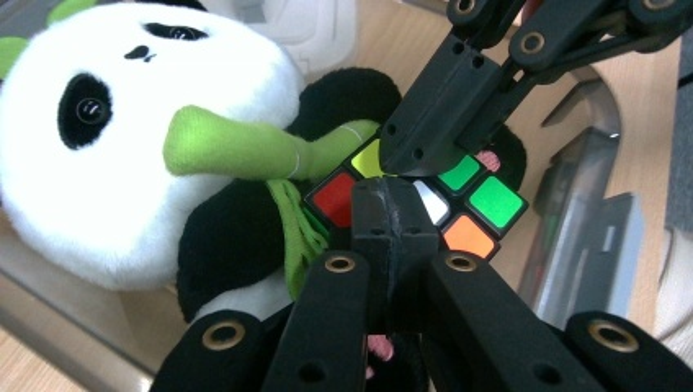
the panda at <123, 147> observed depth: 0.12 m
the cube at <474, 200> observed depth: 0.10 m
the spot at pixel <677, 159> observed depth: 0.95 m
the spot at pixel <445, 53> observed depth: 0.09 m
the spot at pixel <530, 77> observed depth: 0.09 m
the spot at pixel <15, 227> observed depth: 0.13 m
